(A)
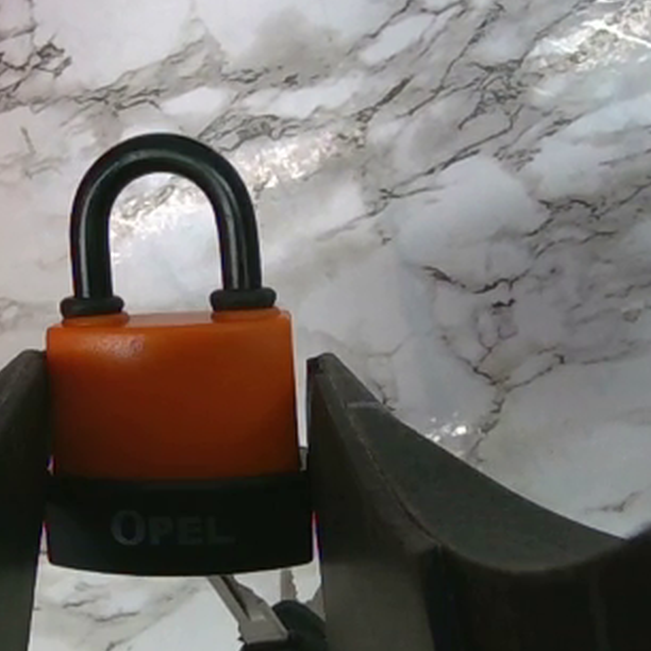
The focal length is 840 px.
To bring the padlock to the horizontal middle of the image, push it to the right.
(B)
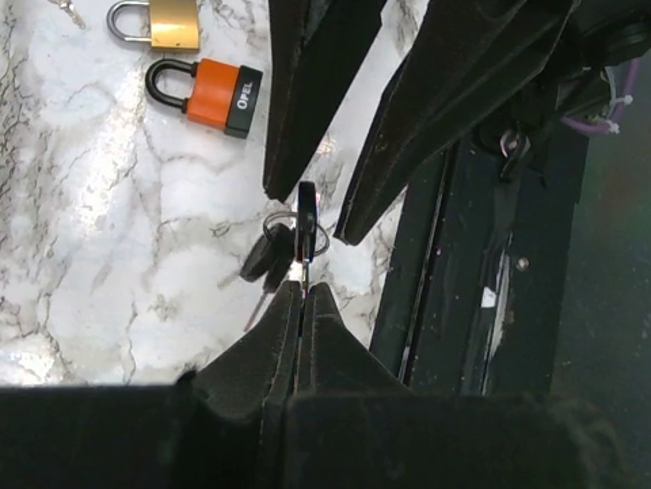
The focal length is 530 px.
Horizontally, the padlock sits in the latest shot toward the left.
